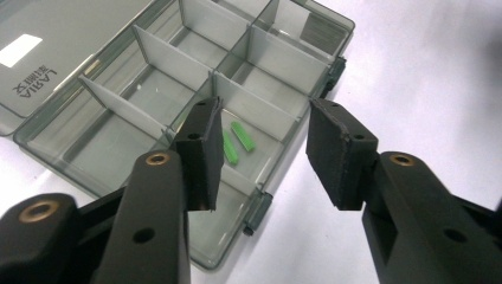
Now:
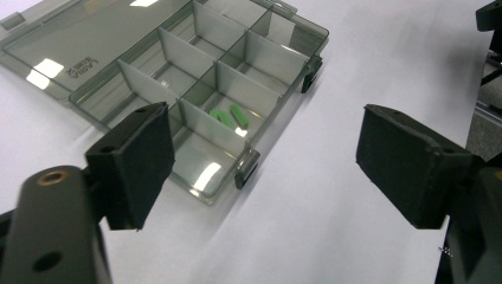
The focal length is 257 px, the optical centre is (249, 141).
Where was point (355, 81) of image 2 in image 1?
[380, 81]
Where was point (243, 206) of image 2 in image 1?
[252, 255]
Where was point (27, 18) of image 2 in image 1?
out of view
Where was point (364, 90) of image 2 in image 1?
[390, 93]
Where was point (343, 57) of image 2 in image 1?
[366, 49]
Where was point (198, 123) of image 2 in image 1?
hidden
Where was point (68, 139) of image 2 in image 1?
[27, 177]
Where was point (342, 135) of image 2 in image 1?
hidden
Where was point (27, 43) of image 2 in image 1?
out of view
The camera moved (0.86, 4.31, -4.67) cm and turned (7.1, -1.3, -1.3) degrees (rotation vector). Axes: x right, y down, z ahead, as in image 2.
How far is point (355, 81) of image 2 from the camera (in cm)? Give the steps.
Same point in image 1: (380, 81)
Lens distortion: small
Without the rotation = (380, 81) rotated by (-7.1, 1.3, 1.3) degrees = (386, 116)
Parallax in y = 116 - 81 = 35 px
Pixels from centre = 116 - 141 = -25 px
Depth = (focal length · move down - pixels from centre · move ahead) / parallax = (257 · 4.31 - (-25) · (-4.67)) / 35 = (1107.67 - 116.75) / 35 = 990.92 / 35 = 28.3 cm
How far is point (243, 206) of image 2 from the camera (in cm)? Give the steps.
Same point in image 1: (252, 255)
Lens distortion: small
Without the rotation = (252, 255) rotated by (-7.1, 1.3, 1.3) degrees = (255, 296)
Parallax in y = 296 - 206 = 90 px
Pixels from centre = 296 - 141 = 155 px
Depth = (focal length · move down - pixels from centre · move ahead) / parallax = (257 · 4.31 - 155 · (-4.67)) / 90 = (1107.67 - (-723.85)) / 90 = 1831.52 / 90 = 20.4 cm
